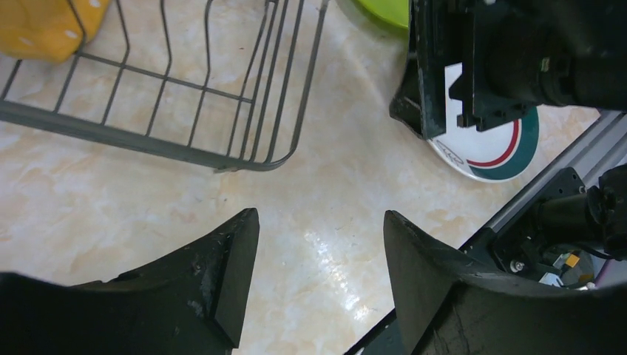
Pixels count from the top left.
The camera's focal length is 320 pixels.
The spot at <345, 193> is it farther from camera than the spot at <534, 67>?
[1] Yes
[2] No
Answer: [1]
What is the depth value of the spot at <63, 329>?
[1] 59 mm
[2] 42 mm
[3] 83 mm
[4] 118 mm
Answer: [2]
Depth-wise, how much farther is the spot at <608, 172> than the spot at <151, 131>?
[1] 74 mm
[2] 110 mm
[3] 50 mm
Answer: [3]
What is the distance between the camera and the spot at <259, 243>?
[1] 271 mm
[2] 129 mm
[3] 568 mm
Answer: [1]
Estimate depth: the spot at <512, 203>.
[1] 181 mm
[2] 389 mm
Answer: [2]
